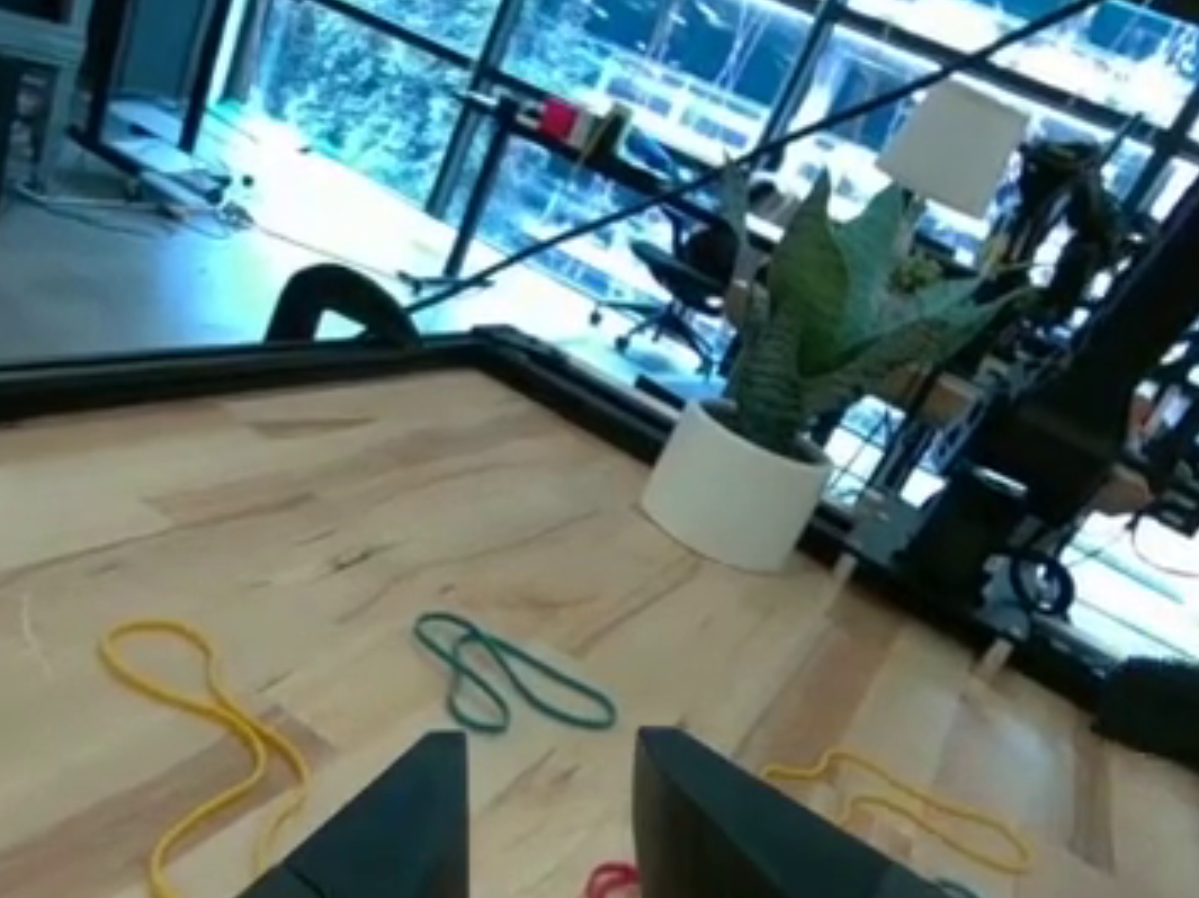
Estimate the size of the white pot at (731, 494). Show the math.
Real size ≈ 9.6 cm
Edges: (661, 460), (805, 526)
Apparent size = √((805 - 661)² + (526 - 460)²) = 158 px
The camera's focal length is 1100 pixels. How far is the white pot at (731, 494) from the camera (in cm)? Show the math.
Depth = focal length · real size / apparent size = 1100 · 9.6 / 158 = 66.8 cm
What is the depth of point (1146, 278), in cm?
59.2
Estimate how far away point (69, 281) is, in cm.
325.2
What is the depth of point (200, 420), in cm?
55.4
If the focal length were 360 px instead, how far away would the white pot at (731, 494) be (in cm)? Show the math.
Depth = focal length · real size / apparent size = 360 · 9.6 / 158 = 21.9 cm
